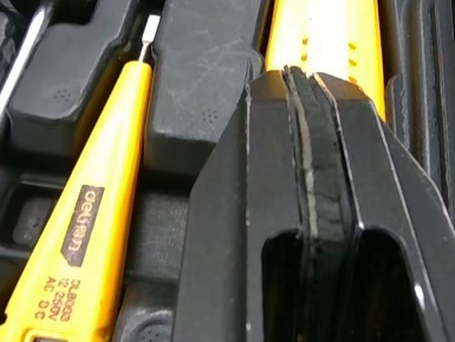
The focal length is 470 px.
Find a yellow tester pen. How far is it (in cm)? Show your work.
Location: (324, 32)
Edge pixels: (274, 20), (377, 14)
Apparent span = √((377 - 274)² + (20 - 14)²) = 103 px
True span ≈ 2.7 cm
Distance from the camera = focal length × true span / apparent span = 470 × 2.7 / 103 = 12.3 cm
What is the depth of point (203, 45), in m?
0.110
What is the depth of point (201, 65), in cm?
10.7
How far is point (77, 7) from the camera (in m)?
0.111
